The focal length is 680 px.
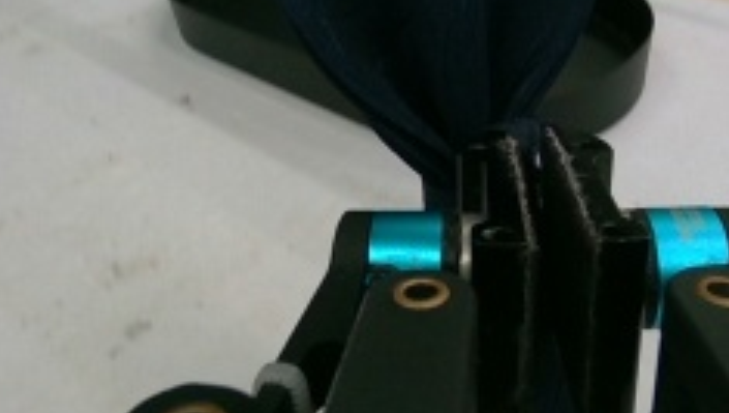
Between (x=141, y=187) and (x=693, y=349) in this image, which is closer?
(x=693, y=349)

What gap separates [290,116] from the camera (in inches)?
13.06

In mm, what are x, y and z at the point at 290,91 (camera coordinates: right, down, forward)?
(-36, -58, 346)

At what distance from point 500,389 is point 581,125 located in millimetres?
213

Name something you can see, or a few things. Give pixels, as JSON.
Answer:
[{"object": "dark blue cloth", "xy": [448, 7]}]

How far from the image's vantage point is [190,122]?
34.0 centimetres

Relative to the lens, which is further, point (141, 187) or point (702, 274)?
point (141, 187)

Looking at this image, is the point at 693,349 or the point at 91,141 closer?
the point at 693,349

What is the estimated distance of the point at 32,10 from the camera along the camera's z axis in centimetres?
46.5

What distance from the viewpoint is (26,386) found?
23.5 centimetres

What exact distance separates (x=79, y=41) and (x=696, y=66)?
353mm

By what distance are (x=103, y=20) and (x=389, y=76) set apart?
0.378m

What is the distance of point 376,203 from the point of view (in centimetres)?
27.6

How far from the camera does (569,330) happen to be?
8.6 cm

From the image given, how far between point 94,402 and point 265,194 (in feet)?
0.331

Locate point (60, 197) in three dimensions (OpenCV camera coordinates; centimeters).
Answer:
(-12.8, -0.5, 30.9)

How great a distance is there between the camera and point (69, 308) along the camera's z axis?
0.846 feet

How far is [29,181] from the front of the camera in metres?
0.319
